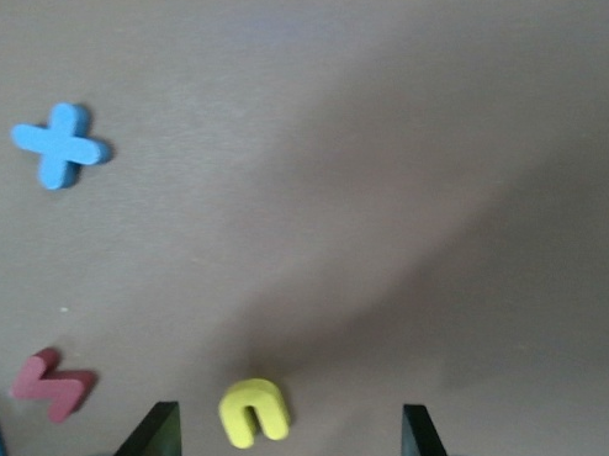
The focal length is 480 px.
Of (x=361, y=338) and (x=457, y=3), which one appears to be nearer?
(x=457, y=3)

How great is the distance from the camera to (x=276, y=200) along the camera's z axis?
0.578 ft

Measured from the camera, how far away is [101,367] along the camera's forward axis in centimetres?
19.4

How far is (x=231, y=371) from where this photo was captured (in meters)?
0.19

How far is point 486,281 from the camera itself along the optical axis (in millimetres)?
174

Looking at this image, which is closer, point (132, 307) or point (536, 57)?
point (536, 57)

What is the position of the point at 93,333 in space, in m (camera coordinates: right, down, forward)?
(-0.084, 0.042, 0.191)

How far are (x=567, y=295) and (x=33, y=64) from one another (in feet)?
0.69

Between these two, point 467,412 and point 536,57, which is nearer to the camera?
point 536,57

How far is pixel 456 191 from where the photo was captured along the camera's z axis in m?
0.17

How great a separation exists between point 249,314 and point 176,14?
0.363ft

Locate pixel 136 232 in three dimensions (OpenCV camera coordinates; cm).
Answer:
(-6.3, 0.2, 18.3)

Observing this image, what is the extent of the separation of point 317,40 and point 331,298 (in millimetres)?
93

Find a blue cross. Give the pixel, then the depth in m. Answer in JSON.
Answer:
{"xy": [62, 146], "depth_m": 0.171}

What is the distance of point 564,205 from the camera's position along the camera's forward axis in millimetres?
167

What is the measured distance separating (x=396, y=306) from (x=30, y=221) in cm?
14.3

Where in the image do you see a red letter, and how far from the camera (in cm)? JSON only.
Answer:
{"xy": [53, 386], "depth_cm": 18.8}

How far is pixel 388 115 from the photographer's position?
0.17 meters

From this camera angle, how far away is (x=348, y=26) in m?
0.16
